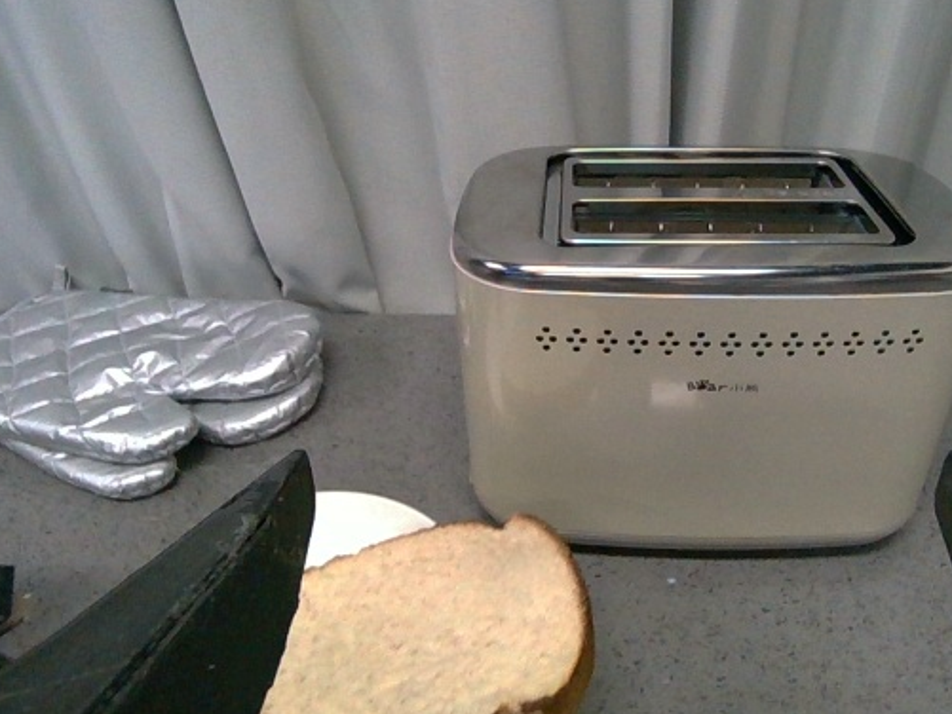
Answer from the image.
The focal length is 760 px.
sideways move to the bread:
5.2 centimeters to the left
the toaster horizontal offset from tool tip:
6.6 centimeters to the right
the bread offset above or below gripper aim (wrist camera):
19.2 centimeters down
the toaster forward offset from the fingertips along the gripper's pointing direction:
20.1 centimeters
